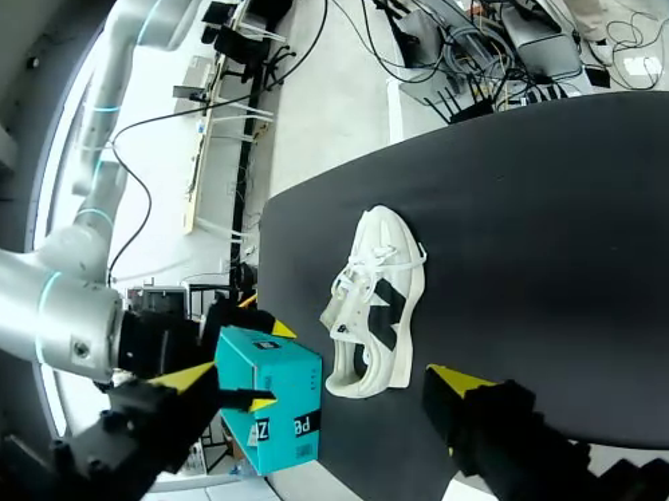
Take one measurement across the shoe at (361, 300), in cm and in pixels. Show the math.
Physical size ≈ 12.2 cm
Edges: (329, 296), (413, 309)
Size in the image = √((413 − 329)² + (309 − 296)²) = 85 px
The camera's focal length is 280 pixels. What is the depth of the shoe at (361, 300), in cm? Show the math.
Depth = focal length × physical size ÷ size in the image = 280 × 12.2 ÷ 85 = 40.2 cm
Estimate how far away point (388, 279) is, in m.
0.380
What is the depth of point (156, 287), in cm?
260.3
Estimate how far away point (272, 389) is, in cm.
52.4
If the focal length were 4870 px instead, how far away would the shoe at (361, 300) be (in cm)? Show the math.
Depth = focal length × physical size ÷ size in the image = 4870 × 12.2 ÷ 85 = 699.0 cm
